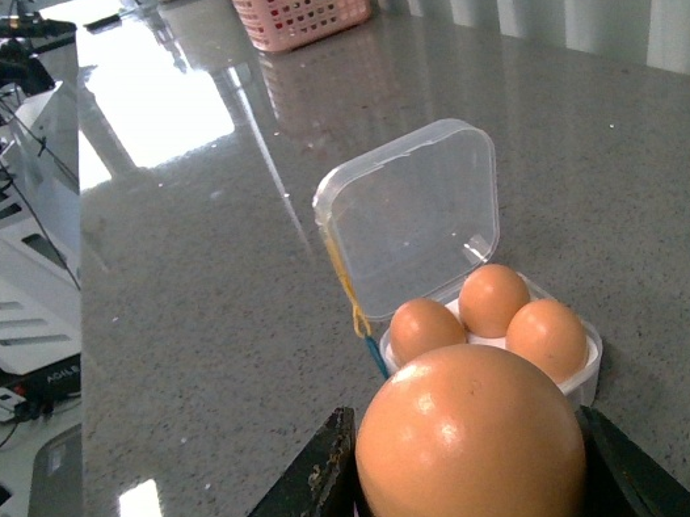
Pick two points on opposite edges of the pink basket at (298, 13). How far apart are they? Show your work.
Real size ≈ 24.4 cm
Edge pixels: (242, 20), (366, 20)
Apparent size = 366 - 242 = 124 px
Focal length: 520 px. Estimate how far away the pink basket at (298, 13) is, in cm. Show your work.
Distance from the camera = focal length × real size / apparent size = 520 × 24.4 / 124 = 102.3 cm
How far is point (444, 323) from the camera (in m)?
0.28
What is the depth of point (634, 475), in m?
0.08
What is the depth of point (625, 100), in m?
0.54
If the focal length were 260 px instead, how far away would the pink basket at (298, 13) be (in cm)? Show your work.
Distance from the camera = focal length × real size / apparent size = 260 × 24.4 / 124 = 51.2 cm
